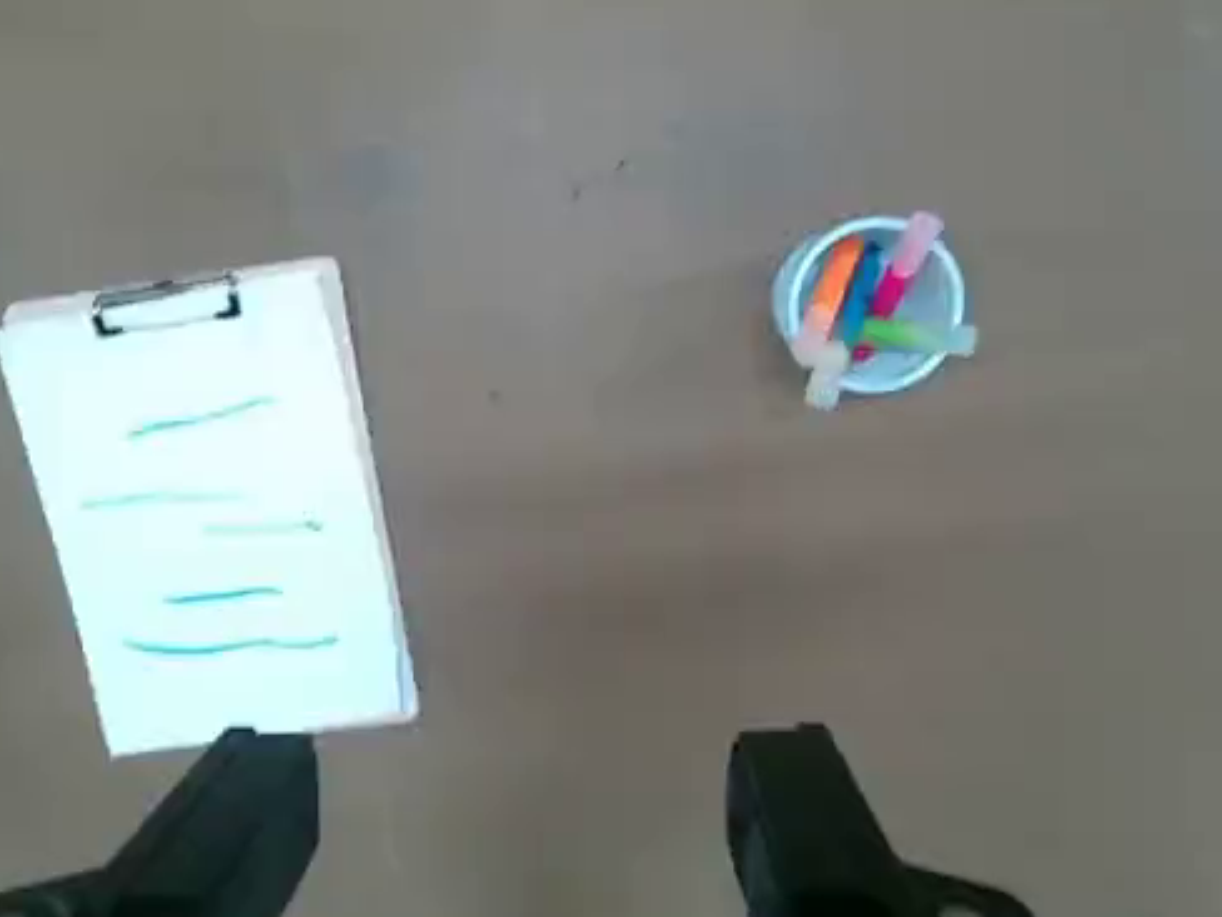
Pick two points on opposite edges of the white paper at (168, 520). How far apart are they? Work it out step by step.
True size: about 22.0 cm
Edges: (57, 541), (374, 482)
Size in pixels = sqrt((374 - 57)^2 + (541 - 482)^2) = 322 px
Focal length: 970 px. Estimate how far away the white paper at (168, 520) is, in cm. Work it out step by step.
Depth = focal length * true size / size in pixels = 970 * 22.0 / 322 = 66.3 cm
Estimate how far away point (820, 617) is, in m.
0.628
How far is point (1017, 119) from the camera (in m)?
0.569
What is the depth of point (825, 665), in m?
0.634
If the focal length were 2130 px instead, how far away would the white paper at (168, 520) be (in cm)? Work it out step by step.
Depth = focal length * true size / size in pixels = 2130 * 22.0 / 322 = 145.5 cm
